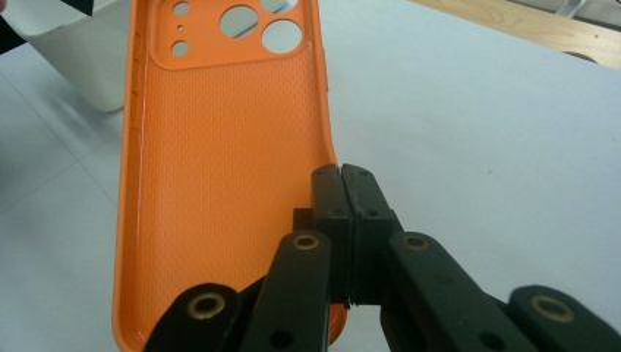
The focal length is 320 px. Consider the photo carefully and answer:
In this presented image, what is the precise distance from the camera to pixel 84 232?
0.255m

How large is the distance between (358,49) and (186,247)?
308 millimetres

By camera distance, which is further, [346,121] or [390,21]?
[390,21]

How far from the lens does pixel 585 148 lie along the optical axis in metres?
0.254

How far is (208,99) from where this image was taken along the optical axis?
118mm

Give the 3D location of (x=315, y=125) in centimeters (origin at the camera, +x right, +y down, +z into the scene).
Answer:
(0.2, -1.8, 11.5)

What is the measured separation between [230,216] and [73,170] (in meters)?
0.268

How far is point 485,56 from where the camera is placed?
1.058ft

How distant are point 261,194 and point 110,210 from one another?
0.219 meters

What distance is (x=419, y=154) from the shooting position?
0.871ft

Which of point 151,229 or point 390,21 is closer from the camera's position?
point 151,229

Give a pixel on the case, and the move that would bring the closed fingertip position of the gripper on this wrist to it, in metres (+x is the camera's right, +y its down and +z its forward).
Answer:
(227, 167), offset (-0.037, -0.009, -0.003)

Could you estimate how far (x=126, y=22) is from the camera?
275 mm

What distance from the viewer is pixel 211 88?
12.0cm

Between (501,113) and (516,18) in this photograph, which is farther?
(516,18)

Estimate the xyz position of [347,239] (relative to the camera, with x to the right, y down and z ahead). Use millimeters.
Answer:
(8, 14, 69)

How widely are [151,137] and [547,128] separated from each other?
0.302 m

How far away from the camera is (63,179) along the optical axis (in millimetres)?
287
